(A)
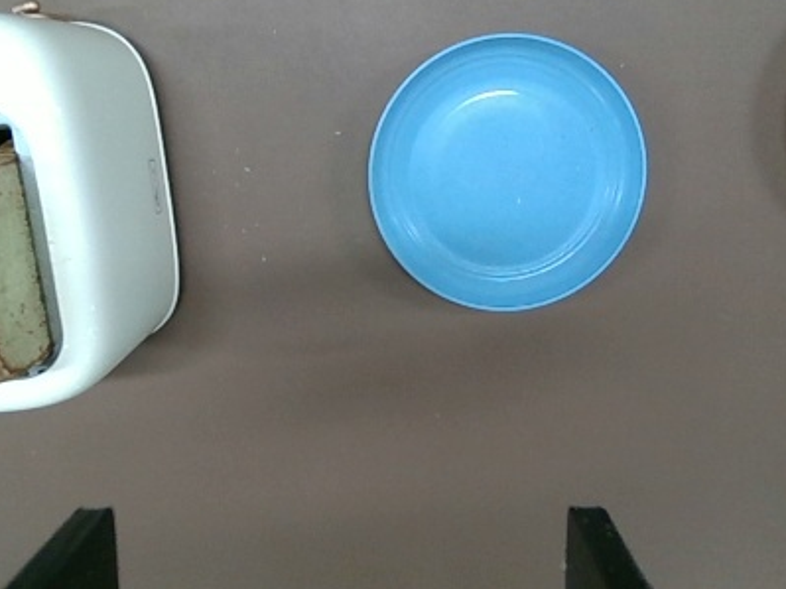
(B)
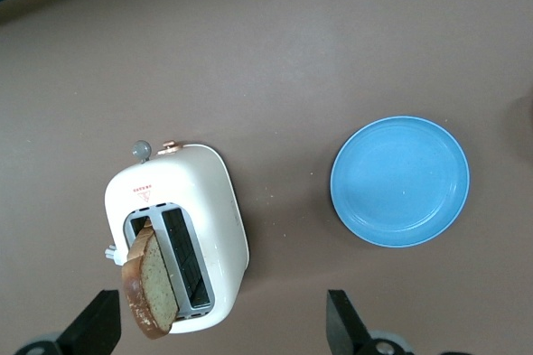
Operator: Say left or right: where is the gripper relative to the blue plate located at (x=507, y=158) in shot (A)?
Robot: left
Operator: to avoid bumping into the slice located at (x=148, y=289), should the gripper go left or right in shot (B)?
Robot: right
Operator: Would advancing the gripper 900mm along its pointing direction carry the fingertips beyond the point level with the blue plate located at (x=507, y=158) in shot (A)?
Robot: yes
